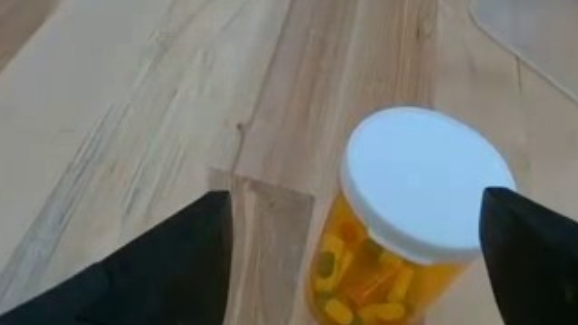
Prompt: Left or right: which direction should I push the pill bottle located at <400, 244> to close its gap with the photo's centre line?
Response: left

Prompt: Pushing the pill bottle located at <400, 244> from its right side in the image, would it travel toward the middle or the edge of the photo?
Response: the middle

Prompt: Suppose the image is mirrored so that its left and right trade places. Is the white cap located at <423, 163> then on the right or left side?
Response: left

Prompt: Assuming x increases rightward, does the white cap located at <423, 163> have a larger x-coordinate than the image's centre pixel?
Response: yes

